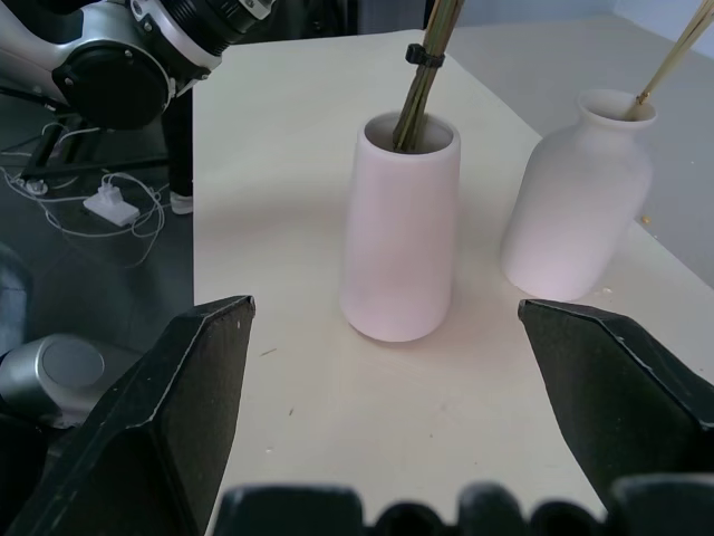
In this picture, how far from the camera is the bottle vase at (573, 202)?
27.6 cm.
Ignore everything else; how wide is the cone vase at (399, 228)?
6.6 cm.
